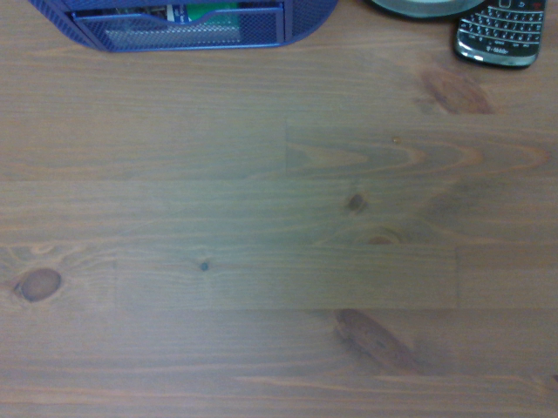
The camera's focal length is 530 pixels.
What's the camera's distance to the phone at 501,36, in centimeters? approx. 42.3 centimeters
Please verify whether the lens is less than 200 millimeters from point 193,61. no
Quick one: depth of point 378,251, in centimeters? approx. 41.9 centimeters
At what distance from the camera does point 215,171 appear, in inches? approx. 16.9 inches
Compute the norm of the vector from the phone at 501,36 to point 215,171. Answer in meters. approx. 0.252 meters
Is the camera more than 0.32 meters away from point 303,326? yes
